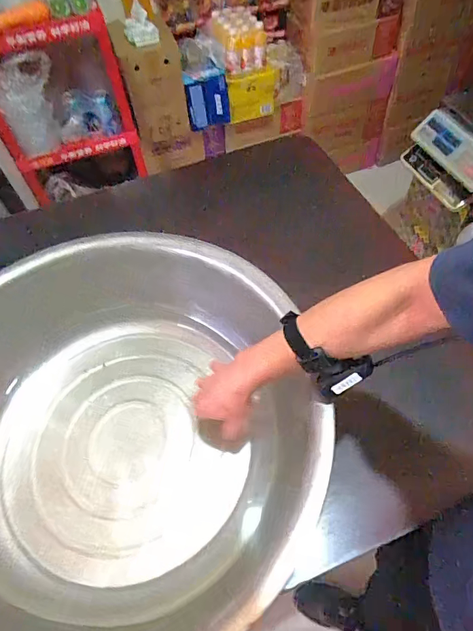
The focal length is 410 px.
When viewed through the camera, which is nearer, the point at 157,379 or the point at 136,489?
the point at 136,489

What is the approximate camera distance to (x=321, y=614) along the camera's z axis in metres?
1.042

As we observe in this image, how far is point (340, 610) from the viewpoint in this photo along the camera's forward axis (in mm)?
1019

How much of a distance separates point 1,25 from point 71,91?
0.249 metres

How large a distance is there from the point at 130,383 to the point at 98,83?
1.165 meters

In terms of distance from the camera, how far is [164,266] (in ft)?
2.459

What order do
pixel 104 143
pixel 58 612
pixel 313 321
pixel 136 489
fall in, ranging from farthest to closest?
pixel 104 143
pixel 136 489
pixel 58 612
pixel 313 321

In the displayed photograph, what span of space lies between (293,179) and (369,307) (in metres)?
0.991

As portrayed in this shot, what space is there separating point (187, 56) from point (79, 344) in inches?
47.40

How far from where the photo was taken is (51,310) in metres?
0.724

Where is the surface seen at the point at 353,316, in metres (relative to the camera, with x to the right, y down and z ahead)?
(0.124, 0.001, 0.435)

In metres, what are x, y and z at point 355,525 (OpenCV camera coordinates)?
(0.178, 0.315, 0.613)

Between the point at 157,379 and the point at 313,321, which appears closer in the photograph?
the point at 313,321

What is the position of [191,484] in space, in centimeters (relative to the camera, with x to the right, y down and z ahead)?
(-7.2, 27.0, 65.4)

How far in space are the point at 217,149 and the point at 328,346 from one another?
1.637 meters

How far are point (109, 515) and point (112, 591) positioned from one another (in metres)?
0.098

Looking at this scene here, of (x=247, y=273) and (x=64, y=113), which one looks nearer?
(x=247, y=273)

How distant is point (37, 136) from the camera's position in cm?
143.6

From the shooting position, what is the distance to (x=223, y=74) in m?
1.526

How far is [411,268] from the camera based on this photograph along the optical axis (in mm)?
407

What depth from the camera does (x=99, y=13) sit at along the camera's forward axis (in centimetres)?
130.1

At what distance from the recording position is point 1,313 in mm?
684

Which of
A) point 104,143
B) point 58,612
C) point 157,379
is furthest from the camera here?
point 104,143
